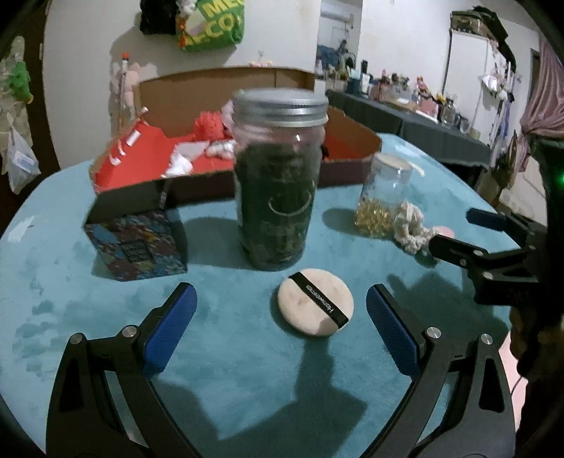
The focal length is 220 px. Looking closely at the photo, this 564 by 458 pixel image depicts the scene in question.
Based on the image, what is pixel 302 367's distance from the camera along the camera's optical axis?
115 millimetres

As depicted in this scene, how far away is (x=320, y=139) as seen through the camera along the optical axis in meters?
0.117

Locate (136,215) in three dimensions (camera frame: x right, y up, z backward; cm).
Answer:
(-9.0, 0.6, -11.6)

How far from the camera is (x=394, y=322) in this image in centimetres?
7.5

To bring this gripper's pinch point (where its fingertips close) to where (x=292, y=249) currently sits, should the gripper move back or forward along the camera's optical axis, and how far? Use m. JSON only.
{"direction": "forward", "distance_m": 0.034}

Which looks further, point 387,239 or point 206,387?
point 387,239

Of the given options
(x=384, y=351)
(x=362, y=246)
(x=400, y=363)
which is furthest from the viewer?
(x=362, y=246)

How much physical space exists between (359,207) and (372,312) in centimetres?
13.4

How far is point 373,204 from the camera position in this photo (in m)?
0.193

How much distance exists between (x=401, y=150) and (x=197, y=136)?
454 millimetres

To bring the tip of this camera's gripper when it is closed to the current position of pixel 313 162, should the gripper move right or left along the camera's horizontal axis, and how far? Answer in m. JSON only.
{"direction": "right", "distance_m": 0.020}

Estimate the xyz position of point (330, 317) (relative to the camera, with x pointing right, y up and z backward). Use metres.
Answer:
(0.033, -0.061, -0.130)

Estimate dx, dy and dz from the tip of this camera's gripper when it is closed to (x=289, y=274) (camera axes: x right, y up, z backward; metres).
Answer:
(0.008, -0.005, -0.041)

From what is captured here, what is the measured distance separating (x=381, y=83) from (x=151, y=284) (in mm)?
1441

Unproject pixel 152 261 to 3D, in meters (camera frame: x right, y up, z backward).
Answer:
(-0.097, -0.028, -0.144)

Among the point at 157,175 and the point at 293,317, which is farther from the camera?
the point at 157,175

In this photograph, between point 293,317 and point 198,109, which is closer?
point 293,317

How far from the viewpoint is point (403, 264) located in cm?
18.4

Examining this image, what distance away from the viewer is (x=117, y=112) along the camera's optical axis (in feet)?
2.789

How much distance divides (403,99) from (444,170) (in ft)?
2.948

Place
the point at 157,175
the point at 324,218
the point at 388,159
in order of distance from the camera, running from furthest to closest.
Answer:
the point at 157,175
the point at 324,218
the point at 388,159

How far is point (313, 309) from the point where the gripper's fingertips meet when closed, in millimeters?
30

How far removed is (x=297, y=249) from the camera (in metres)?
0.168

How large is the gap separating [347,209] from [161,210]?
7.65 inches

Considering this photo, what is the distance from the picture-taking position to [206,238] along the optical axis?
194mm

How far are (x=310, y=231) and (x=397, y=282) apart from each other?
0.318 ft

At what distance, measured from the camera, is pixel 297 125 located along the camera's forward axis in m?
0.101
